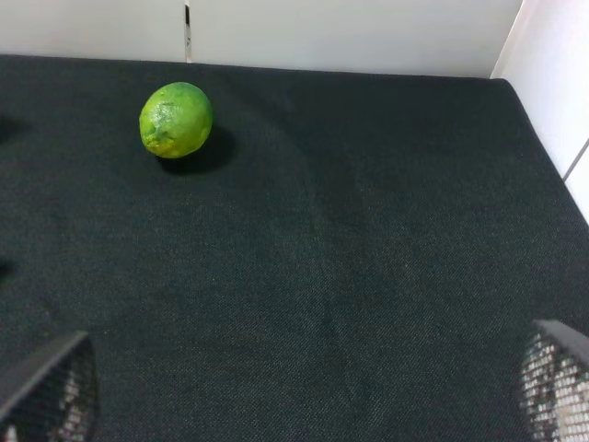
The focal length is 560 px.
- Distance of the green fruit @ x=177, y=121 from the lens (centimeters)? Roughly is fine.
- Approx. 52 centimeters
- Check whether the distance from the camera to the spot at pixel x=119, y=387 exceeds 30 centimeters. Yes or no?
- Yes
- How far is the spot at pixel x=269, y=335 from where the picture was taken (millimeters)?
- Approx. 428 millimeters
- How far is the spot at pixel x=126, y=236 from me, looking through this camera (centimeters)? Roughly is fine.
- Approx. 48 centimeters
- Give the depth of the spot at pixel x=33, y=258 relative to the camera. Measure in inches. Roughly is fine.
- Approx. 18 inches
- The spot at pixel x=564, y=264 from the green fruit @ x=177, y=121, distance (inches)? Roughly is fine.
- Approx. 15 inches
